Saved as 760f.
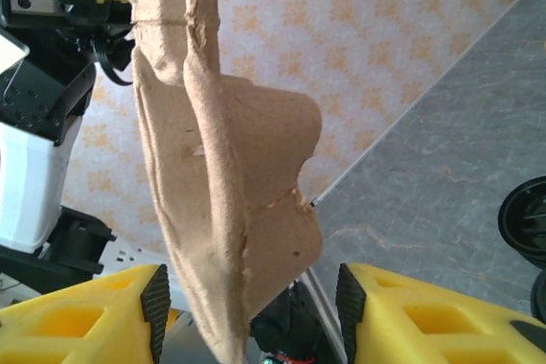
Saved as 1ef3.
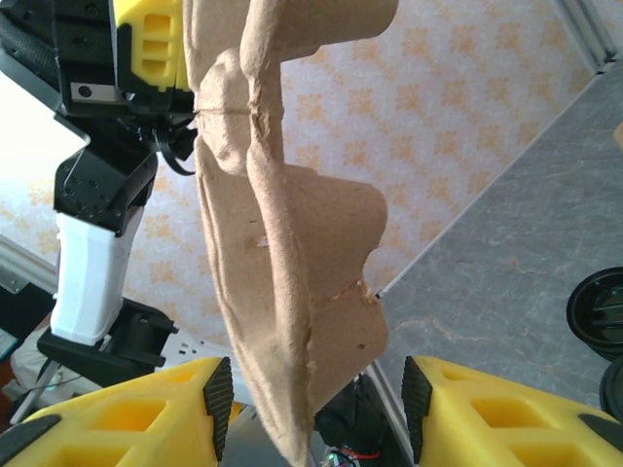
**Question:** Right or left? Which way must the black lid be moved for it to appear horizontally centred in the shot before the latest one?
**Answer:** Left.

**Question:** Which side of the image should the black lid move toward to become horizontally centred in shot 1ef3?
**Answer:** Left.

